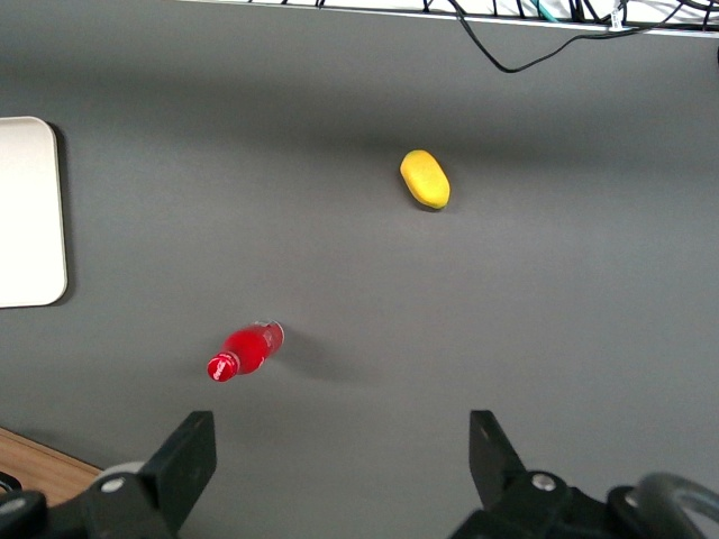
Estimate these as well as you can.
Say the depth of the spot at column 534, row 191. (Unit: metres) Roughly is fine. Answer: The spot at column 534, row 191 sits about 0.62 m away.
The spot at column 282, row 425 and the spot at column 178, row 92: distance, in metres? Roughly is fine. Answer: 0.49 m or so.
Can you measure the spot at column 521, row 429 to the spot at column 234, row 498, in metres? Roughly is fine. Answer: About 0.44 m.
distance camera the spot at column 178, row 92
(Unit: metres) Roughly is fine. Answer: About 0.62 m.
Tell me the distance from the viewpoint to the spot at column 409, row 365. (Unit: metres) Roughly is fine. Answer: Somewhere near 0.64 m.
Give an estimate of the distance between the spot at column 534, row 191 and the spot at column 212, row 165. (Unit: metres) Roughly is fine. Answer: Approximately 0.45 m.
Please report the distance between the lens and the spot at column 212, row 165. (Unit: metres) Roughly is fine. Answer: The spot at column 212, row 165 sits about 0.63 m away.
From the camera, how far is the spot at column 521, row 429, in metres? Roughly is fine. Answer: Roughly 0.65 m.
